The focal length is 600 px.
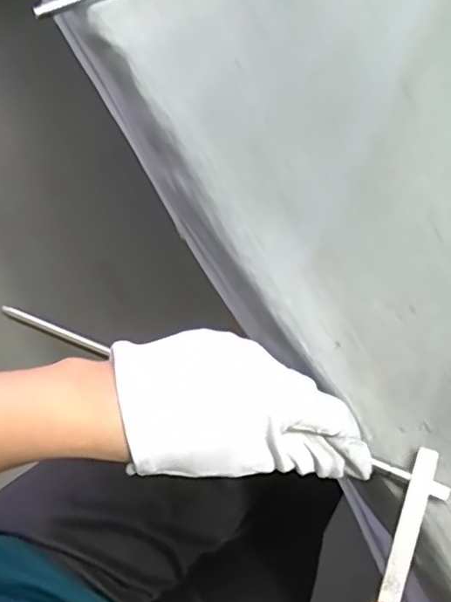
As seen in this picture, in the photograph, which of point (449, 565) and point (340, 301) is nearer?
point (449, 565)

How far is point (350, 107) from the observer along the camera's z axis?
0.36 m

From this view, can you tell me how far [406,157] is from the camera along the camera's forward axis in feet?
1.14

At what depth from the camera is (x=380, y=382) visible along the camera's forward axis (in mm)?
308

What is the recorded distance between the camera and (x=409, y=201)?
339 mm

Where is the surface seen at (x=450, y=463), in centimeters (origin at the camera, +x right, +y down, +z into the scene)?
(11.1, 8.1, 29.4)

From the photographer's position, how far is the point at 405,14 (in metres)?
0.38

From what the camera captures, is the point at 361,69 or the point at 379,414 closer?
the point at 379,414

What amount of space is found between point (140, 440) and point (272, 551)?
29.1 cm

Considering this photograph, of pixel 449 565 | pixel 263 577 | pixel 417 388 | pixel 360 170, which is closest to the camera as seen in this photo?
pixel 449 565

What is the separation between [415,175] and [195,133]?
0.404ft

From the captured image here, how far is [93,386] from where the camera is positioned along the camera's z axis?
0.26m

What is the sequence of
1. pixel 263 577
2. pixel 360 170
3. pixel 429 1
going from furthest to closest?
pixel 263 577
pixel 429 1
pixel 360 170

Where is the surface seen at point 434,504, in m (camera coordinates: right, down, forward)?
(0.101, 0.099, 0.285)

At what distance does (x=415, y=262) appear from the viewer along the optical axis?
1.080ft

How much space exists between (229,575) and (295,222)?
309 mm

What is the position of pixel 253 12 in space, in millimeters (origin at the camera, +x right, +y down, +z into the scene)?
(16, -167, 379)

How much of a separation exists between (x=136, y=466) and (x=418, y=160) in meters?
0.23

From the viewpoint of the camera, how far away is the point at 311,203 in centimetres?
33.8

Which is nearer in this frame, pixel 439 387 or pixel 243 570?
pixel 439 387

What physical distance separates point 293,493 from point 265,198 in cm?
28.9

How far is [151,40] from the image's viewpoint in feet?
1.22

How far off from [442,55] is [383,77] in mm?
39
